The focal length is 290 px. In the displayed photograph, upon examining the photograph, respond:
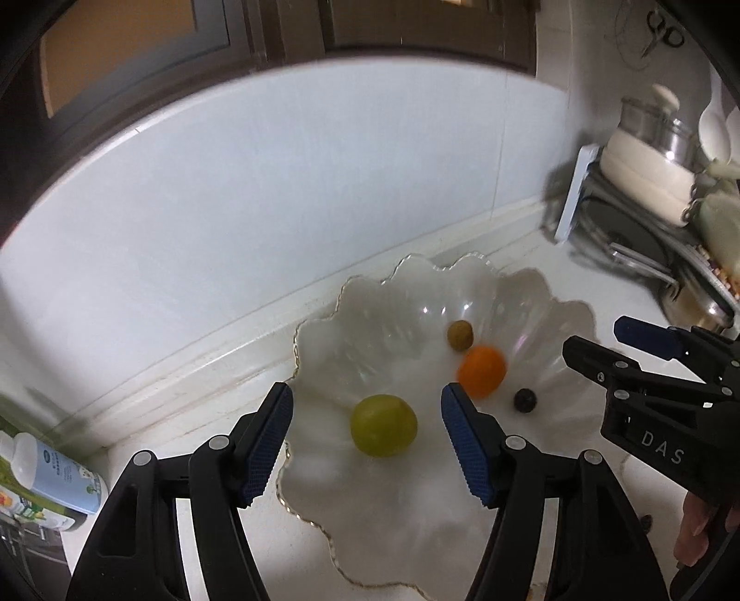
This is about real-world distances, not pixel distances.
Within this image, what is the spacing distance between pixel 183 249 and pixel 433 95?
23.8cm

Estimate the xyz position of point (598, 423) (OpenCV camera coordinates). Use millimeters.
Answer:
(190, 90, 163)

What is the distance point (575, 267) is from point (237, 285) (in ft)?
1.456

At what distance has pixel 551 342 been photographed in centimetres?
22.5

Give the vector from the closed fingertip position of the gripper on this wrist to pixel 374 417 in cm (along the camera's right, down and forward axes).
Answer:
(0.5, 3.6, 5.4)

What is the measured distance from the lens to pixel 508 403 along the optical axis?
22.1 centimetres

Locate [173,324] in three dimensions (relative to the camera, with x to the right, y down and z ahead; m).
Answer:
(-0.167, 0.009, 0.205)

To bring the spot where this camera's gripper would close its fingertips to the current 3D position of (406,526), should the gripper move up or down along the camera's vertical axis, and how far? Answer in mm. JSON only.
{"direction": "down", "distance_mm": 115}

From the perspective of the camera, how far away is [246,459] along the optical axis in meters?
0.069

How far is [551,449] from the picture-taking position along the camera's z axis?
0.184 metres

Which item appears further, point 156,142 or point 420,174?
point 420,174

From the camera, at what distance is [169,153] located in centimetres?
12.5

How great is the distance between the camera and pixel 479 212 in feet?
1.067

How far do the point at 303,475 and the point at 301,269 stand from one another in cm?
16.8

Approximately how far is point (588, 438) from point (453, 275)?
7.77 inches

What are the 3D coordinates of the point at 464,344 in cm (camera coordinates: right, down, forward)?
(9.2, 2.8, 25.6)

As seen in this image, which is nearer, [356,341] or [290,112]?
[290,112]

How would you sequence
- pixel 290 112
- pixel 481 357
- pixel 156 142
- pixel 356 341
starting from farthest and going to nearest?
1. pixel 356 341
2. pixel 481 357
3. pixel 290 112
4. pixel 156 142

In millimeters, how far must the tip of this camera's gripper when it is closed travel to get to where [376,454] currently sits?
87

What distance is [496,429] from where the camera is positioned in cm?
8.0

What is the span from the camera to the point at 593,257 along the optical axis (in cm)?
35.5

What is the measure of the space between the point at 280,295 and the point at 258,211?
86 millimetres

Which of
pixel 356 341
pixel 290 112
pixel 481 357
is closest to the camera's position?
pixel 290 112

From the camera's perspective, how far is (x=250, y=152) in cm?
15.7

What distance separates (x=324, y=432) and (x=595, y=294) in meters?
0.385

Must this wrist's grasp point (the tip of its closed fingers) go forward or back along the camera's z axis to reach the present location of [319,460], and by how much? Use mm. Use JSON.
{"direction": "forward", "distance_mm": 50}
